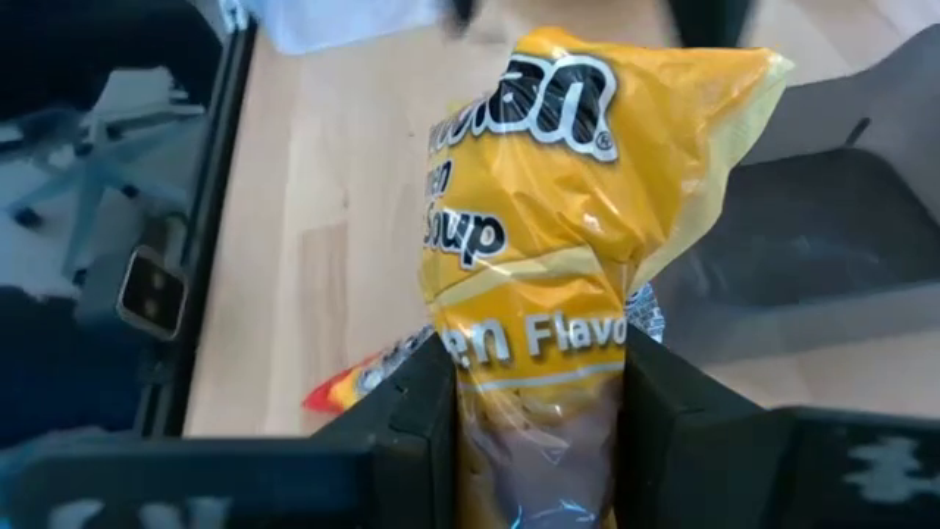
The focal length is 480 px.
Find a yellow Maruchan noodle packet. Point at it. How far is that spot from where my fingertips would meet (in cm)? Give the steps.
Where the fingertips would meet: pixel (513, 346), depth ≈ 10.9 cm
Yellow Maruchan noodle packet: pixel (566, 191), depth ≈ 8.0 cm
Ahead = object depth - fingertip depth = 8.0 - 10.9 = -2.9 cm
Right of the fingertips ≈ 0.6 cm
Down from the fingertips ≈ -3.1 cm
Total distance = √(ahead² + right² + down²) = √((-2.9)² + 0.6² + (-3.1)²) = 4.3 cm
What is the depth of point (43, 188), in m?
1.357
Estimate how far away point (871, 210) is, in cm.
28.0
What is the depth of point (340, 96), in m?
0.396
